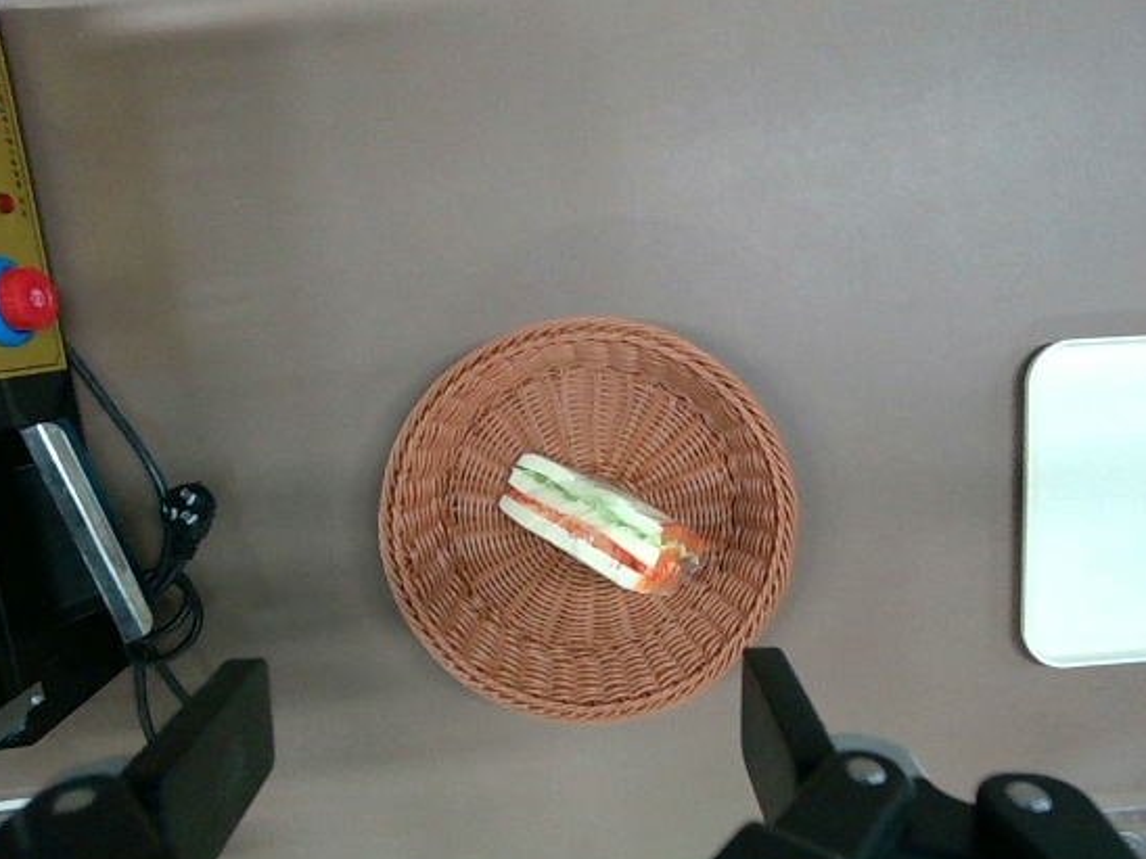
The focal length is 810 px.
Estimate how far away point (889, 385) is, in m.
0.624
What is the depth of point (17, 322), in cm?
51.2
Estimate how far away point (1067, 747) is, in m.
0.668
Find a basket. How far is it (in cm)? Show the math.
Pixel: (444, 569)
Edge pixels: (379, 519), (795, 519)
Apparent size = 795 − 379 = 416 px
True size ≈ 29.3 cm
Depth = focal length × true size / apparent size = 810 × 29.3 / 416 = 57.1 cm
